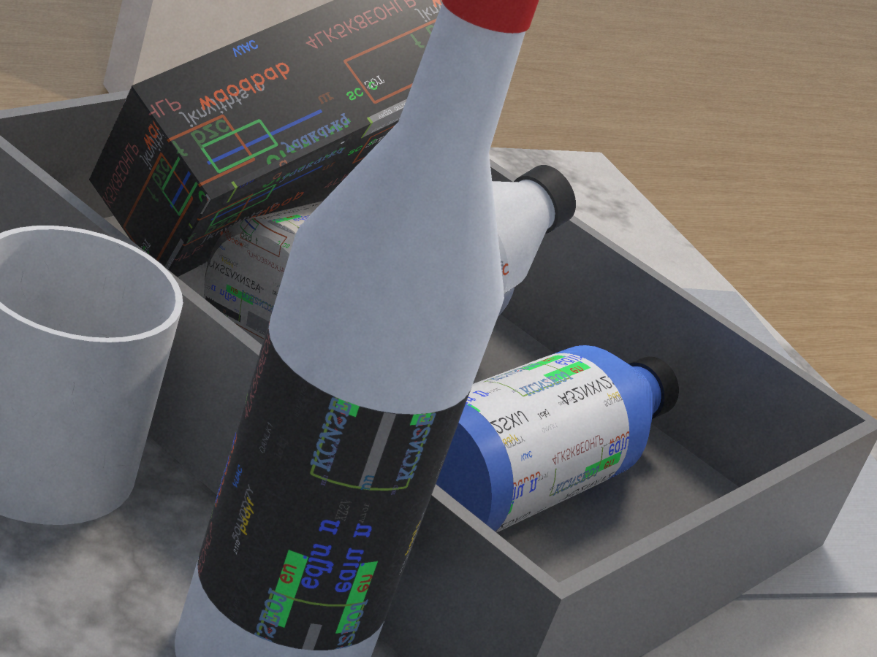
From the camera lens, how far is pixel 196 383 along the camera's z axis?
31.88 inches

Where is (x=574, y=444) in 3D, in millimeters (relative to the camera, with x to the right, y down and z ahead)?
(61, 52, 835)

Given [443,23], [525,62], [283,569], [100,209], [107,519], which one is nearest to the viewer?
[443,23]

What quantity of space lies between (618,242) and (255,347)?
420 millimetres

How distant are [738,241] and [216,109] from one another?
2.295 metres

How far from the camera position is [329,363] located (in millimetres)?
632

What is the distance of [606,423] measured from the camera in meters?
0.854

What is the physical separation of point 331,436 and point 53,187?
266 mm

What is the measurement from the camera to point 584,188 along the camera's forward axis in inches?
47.54

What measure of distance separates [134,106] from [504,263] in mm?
180

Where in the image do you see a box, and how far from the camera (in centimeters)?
[259, 124], 84.7 centimeters

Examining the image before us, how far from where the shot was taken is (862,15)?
4.321 meters

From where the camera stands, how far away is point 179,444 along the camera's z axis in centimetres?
82.6

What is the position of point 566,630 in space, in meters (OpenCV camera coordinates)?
(0.050, 0.117, 0.724)

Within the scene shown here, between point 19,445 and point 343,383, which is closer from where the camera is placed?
point 343,383

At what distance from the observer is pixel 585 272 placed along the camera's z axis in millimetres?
979

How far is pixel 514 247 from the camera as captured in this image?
83.9 centimetres

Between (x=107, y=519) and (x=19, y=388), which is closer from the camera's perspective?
(x=19, y=388)
